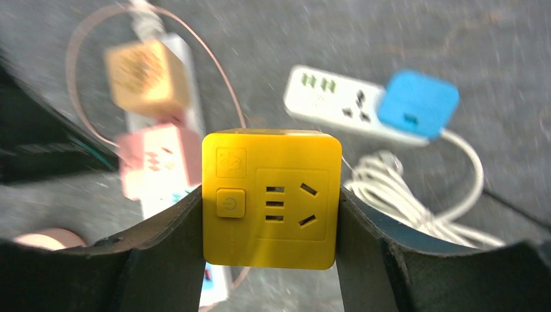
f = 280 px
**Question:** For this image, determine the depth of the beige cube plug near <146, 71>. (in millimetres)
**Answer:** Around 255 millimetres

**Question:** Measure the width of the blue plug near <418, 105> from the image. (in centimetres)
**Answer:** Around 6.6 centimetres

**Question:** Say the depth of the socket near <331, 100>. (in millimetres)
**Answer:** Around 302 millimetres

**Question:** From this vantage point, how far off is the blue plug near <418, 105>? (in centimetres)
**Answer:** Around 27.1 centimetres

